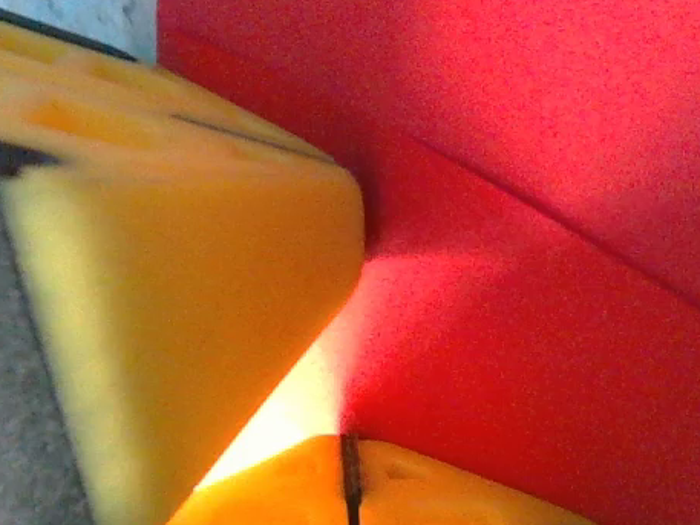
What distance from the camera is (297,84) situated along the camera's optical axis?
7.1 centimetres

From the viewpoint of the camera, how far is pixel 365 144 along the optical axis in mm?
69

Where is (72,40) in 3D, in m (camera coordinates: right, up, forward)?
(-0.036, 0.029, 0.077)

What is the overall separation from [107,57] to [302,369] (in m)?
0.052

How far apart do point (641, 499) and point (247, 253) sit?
0.049 metres

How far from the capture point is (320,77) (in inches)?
2.71

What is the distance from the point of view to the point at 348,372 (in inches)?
3.38

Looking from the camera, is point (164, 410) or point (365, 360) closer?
point (164, 410)

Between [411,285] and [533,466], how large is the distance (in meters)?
0.026

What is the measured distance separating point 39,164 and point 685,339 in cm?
5.5

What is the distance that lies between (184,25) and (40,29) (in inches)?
0.72

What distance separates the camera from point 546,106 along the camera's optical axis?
5.5 centimetres

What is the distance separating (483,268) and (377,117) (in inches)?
0.80

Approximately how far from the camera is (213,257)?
49 millimetres

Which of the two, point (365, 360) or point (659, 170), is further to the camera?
point (365, 360)

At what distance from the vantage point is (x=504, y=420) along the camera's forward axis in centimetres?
7.2

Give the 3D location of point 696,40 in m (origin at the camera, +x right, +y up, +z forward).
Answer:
(0.027, 0.017, 0.046)

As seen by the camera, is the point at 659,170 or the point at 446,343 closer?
the point at 659,170

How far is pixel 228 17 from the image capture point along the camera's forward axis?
74 mm

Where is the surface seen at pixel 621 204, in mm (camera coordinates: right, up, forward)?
(25, 5, 54)

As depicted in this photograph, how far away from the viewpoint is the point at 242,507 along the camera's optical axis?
70 mm
